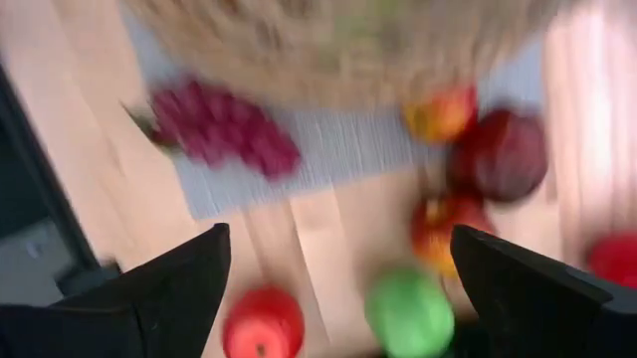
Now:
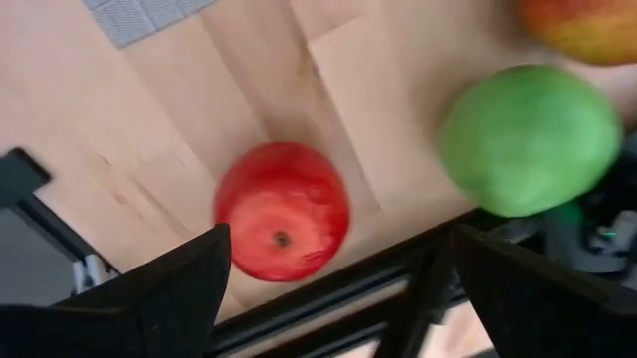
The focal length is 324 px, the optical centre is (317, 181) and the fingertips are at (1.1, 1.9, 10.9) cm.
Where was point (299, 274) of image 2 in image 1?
out of view
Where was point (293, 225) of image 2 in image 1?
[268, 341]
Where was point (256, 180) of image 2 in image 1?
[252, 310]
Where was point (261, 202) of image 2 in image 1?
[252, 324]
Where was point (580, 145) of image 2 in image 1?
[430, 324]
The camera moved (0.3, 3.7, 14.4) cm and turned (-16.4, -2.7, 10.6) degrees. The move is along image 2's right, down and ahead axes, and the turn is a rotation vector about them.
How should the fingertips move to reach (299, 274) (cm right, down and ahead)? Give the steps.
Match in image 1: out of view, so can't triangulate
Estimated depth ≈ 18.0 cm
Right of the camera = (x − centre x) × depth ÷ focal length = (299 − 317) × 18.0 ÷ 324 = -1.0 cm
Down from the camera = (y − centre y) × depth ÷ focal length = (274 − 181) × 18.0 ÷ 324 = 5.2 cm
Offset = (right, down, depth) − fingertips = (-1.0, 5.2, 18.0) − (1.1, 1.9, 10.9) = (-2.1, 3.3, 7.1) cm
Between the fingers? no
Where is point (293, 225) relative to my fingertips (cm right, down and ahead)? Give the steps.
Match in image 1: (268, 341)
Lens distortion: small, but the point shifts too little to triangulate reliably
Estimated depth ≈ 16.8 cm
Right of the camera = (x − centre x) × depth ÷ focal length = (293 − 317) × 16.8 ÷ 324 = -1.2 cm
Down from the camera = (y − centre y) × depth ÷ focal length = (225 − 181) × 16.8 ÷ 324 = 2.3 cm
Offset = (right, down, depth) − fingertips = (-1.2, 2.3, 16.8) − (1.1, 1.9, 10.9) = (-2.3, 0.4, 5.9) cm
Between the fingers? no
